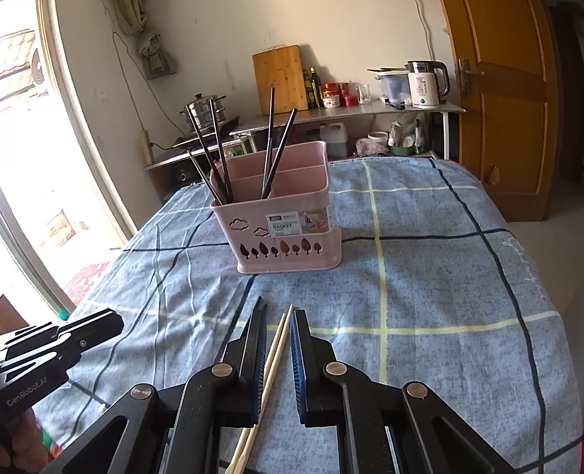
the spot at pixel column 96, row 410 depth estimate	7.8 in
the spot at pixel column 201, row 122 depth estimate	54.9 in
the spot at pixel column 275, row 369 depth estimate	9.1 in
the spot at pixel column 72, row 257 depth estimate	93.5 in
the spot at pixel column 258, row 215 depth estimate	12.2 in
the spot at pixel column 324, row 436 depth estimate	6.6 in
